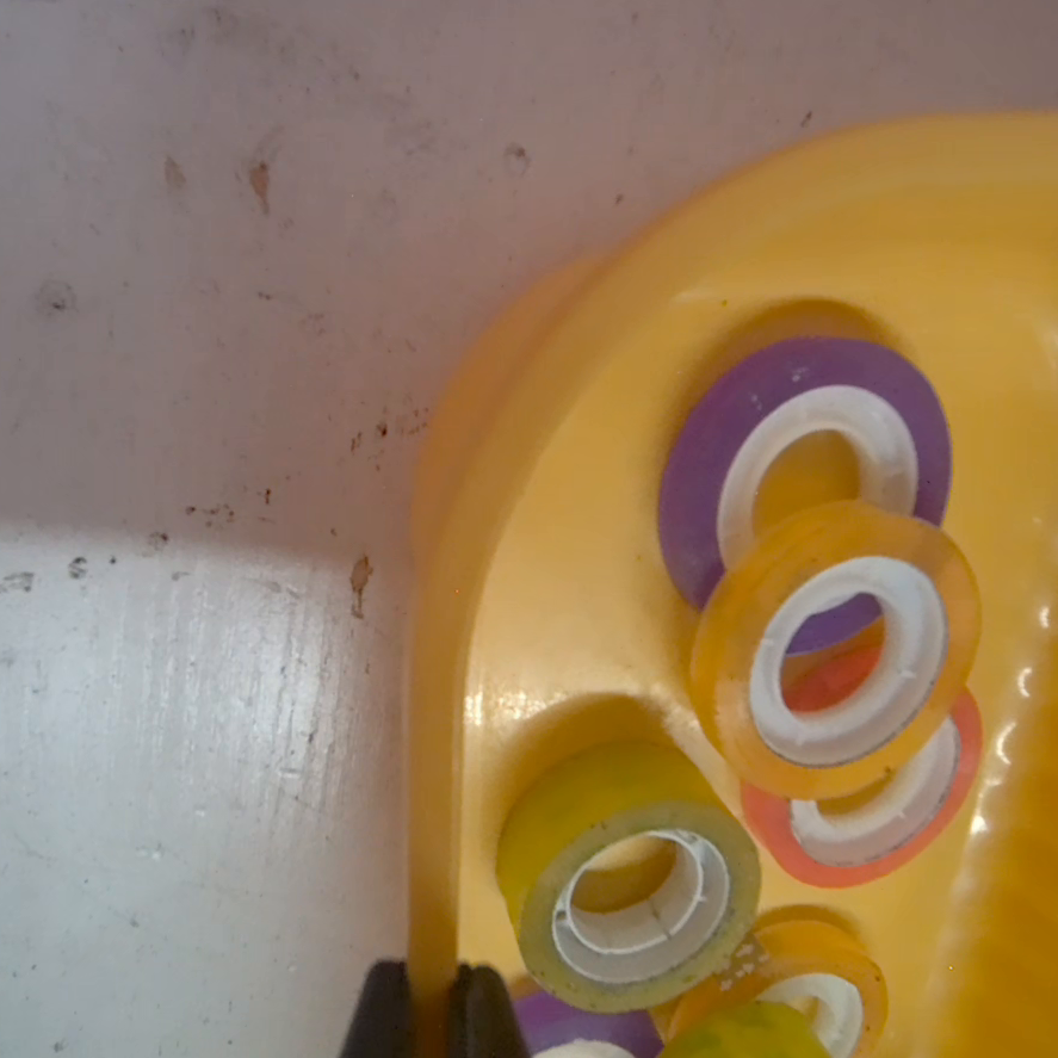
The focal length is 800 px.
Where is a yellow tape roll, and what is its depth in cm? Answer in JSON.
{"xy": [607, 956], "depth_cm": 16.2}
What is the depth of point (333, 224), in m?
0.124
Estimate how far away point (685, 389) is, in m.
0.142
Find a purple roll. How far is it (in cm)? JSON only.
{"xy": [815, 384], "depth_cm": 13.8}
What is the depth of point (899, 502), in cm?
15.0
